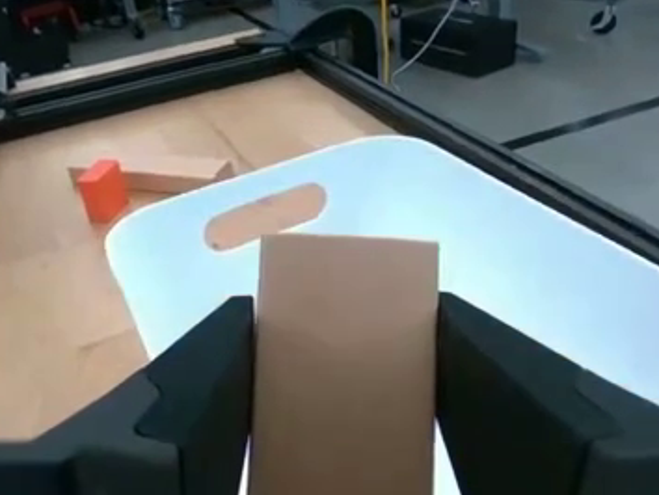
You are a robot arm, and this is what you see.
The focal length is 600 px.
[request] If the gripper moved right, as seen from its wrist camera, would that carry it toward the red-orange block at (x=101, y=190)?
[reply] no
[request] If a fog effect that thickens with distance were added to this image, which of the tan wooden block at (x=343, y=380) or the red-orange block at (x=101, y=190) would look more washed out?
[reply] the red-orange block
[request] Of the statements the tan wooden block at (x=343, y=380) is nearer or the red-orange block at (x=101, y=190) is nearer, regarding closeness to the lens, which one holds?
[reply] the tan wooden block is nearer
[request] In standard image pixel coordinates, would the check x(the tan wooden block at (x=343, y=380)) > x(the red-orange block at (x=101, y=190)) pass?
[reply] yes
